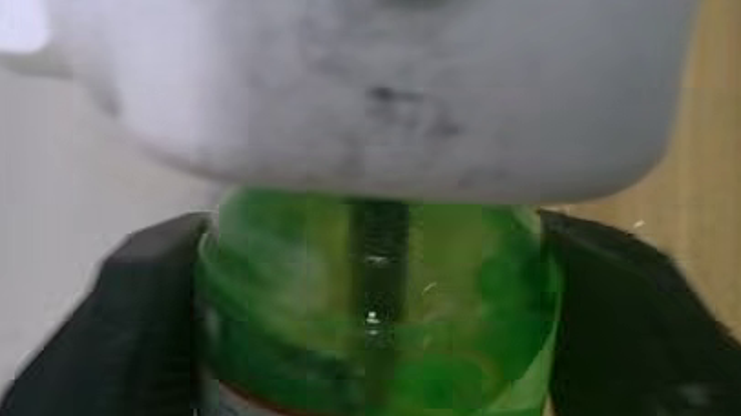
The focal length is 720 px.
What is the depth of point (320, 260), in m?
0.072
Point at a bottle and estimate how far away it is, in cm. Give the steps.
Location: (376, 331)
Endpoints: (200, 357), (548, 382)
Apparent size = √((548 - 200)² + (382 - 357)²) = 349 px
Physical size ≈ 3.7 cm
Distance = focal length × physical size / apparent size = 720 × 3.7 / 349 = 7.6 cm
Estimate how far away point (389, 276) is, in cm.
7.1
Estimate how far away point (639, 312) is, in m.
0.070
